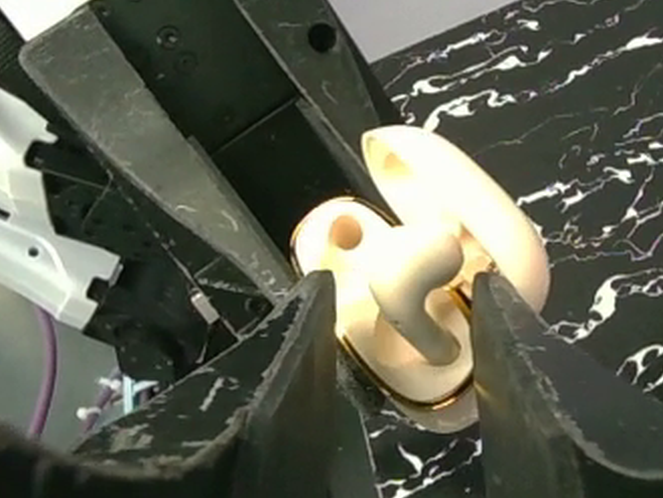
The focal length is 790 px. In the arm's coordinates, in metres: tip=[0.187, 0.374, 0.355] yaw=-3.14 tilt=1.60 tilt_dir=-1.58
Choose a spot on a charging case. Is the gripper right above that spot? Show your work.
Charging case: pixel (434, 186)
Where the gripper would land: (399, 286)
Error right in the image ≈ 0.009 m
Error up in the image ≈ 0.016 m
Image right, in the arm's axes = (cos(yaw), sin(yaw)) = (cos(-3.14), sin(-3.14)) = (-1.000, -0.002)
Image up, in the arm's axes = (-sin(yaw), cos(yaw)) = (0.002, -1.000)
Move = error right * image right + error up * image up = 0.009 * (-1.000, -0.002) + 0.016 * (0.002, -1.000) = (-0.009, -0.016) m
Goal = tip + move = (0.187, 0.374) + (-0.009, -0.016) = (0.178, 0.358) m
Distance to move = sqrt((-0.009)^2 + (-0.016)^2) = 0.018 m
Lined up (within 0.02 m)? 0.018 < 0.02, so yes
